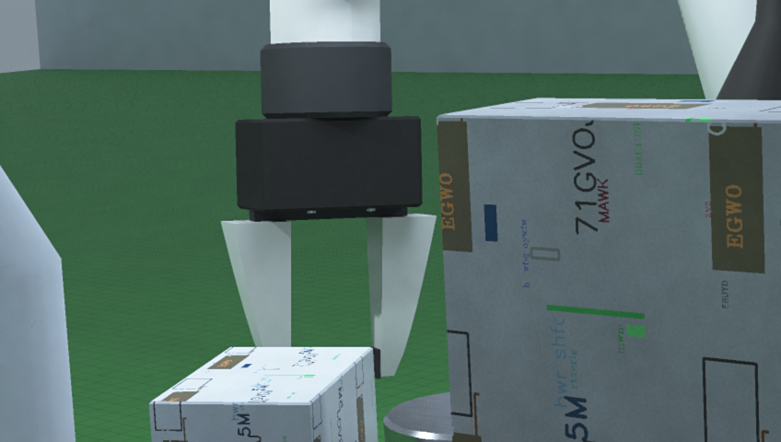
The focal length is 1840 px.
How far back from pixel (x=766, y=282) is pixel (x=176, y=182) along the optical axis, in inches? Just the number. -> 85.7
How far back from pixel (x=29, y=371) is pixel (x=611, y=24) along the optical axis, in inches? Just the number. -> 152.2
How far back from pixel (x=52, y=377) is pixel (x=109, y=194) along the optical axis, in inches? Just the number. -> 80.9
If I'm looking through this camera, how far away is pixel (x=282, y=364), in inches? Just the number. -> 27.9
